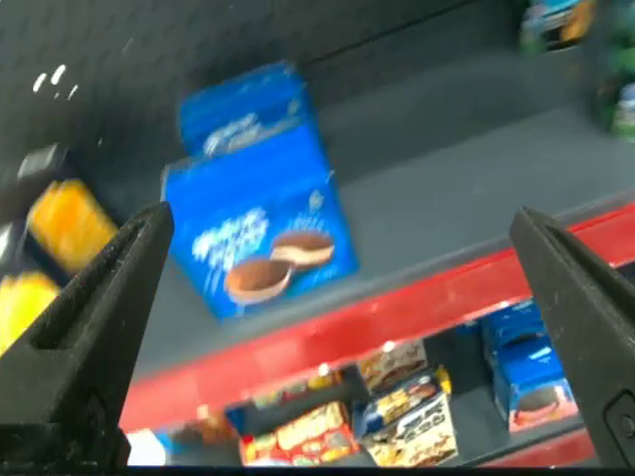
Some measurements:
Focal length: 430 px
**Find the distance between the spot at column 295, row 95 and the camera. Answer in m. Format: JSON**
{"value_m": 0.303}

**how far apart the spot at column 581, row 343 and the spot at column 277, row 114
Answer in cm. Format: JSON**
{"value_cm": 24.7}

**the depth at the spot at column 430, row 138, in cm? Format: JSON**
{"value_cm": 35.6}

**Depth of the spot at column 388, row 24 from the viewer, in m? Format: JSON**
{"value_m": 0.400}

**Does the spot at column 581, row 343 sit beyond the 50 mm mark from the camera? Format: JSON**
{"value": true}

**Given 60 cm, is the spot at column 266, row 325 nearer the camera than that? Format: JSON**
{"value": true}

